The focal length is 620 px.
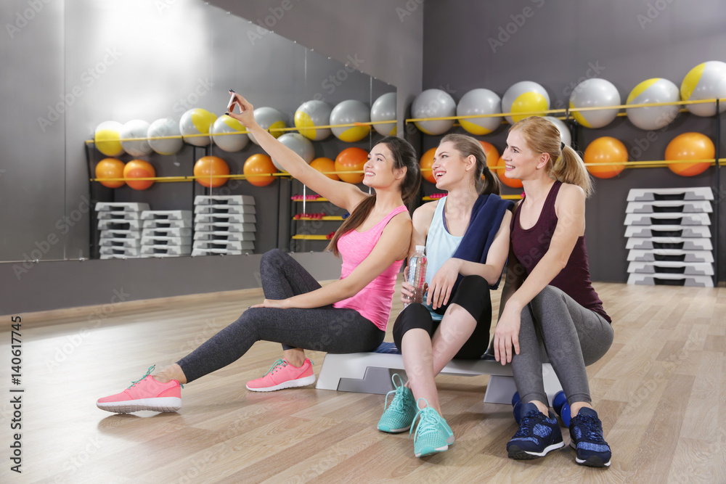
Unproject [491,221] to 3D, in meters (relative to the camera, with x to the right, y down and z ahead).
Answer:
(0.35, -0.06, 1.68)

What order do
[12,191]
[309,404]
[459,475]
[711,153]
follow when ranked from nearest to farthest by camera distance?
[459,475] → [309,404] → [12,191] → [711,153]

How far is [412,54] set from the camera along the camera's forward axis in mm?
7230

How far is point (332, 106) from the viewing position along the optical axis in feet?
18.5

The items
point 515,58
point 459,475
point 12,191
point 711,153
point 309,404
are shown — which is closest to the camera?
point 459,475

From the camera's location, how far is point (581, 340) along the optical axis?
1.54 meters

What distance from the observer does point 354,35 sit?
19.9 ft

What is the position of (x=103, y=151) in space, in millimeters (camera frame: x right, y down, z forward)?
(-1520, -532, 3617)

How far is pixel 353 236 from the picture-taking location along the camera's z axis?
1861 mm

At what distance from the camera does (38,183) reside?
3.29 metres

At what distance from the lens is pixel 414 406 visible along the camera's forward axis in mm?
1529

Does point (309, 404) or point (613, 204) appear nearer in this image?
point (309, 404)

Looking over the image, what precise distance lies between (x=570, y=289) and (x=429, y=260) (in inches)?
15.2

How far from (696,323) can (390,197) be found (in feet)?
8.20

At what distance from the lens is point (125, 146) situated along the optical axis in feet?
12.3

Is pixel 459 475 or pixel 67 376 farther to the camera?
pixel 67 376

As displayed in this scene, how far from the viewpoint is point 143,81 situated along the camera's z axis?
384 centimetres

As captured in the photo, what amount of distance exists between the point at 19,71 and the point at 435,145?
4.71m

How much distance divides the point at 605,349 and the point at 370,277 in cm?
65

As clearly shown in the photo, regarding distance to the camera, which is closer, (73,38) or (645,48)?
(73,38)

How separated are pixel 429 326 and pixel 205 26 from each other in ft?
11.4

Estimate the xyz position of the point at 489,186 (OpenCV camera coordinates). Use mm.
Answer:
(367, -160, 1789)

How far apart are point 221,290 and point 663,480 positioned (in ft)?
12.5
